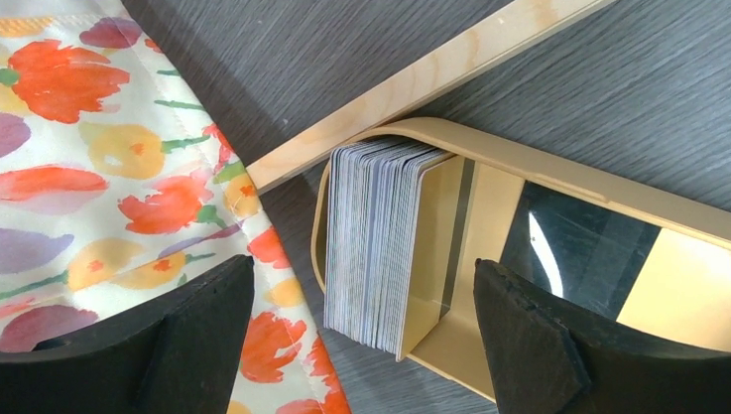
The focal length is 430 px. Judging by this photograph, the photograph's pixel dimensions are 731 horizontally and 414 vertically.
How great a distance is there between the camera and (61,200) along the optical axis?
0.173 m

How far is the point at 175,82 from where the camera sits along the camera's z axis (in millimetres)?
222

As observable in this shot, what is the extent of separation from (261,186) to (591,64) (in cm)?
15.4

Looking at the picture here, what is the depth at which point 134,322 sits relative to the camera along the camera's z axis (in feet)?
0.284

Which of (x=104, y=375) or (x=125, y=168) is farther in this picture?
(x=125, y=168)

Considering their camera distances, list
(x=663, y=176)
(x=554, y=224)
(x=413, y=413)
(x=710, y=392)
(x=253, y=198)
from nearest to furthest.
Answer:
(x=710, y=392), (x=663, y=176), (x=554, y=224), (x=253, y=198), (x=413, y=413)

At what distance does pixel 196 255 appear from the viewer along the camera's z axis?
19.3 centimetres

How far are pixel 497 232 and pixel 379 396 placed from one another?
0.491 feet

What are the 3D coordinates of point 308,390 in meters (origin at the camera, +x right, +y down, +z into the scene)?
(-0.027, 0.087, 0.201)

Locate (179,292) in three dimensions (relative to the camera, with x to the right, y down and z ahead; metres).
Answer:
(-0.046, 0.021, 0.107)

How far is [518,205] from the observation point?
0.193 metres

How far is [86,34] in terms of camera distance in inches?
8.12

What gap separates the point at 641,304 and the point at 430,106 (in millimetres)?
126

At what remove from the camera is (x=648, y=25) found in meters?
0.153

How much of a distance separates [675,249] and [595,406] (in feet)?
0.428

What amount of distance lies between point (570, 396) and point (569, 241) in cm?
12.2

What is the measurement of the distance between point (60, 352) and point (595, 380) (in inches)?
3.29

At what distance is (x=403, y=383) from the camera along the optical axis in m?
0.268

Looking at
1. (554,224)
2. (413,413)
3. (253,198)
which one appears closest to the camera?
(554,224)

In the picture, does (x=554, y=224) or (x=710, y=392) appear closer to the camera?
(x=710, y=392)

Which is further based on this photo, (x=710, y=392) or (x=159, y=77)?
(x=159, y=77)

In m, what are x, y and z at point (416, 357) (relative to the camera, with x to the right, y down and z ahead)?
(0.024, 0.070, 0.199)

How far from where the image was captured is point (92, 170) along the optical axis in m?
0.185
